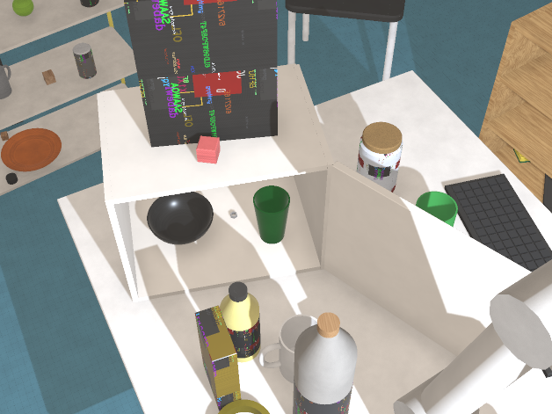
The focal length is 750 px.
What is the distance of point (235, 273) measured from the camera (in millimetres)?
1405

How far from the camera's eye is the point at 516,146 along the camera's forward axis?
2166 millimetres

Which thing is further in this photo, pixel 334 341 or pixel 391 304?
pixel 391 304

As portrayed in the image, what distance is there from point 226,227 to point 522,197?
1.986 feet

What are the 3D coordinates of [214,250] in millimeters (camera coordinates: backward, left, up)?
(-1438, 118, -85)

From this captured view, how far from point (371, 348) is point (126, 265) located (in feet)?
1.481

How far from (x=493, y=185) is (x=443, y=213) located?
0.147 metres

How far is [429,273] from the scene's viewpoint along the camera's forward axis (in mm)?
1206

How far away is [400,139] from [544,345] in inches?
31.36

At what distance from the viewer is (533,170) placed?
234.4 centimetres

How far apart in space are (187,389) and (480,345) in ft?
1.993

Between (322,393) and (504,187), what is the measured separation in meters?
0.685

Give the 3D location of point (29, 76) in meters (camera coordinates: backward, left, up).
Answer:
(-2.734, 0.917, 0.484)

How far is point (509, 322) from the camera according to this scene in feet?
2.331

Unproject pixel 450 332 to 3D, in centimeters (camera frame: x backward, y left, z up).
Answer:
(-127.2, -29.3, -21.1)

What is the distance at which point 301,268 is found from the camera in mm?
1412

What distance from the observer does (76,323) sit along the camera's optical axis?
242.5cm

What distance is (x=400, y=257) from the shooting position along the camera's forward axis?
1231 mm

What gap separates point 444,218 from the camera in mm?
1469
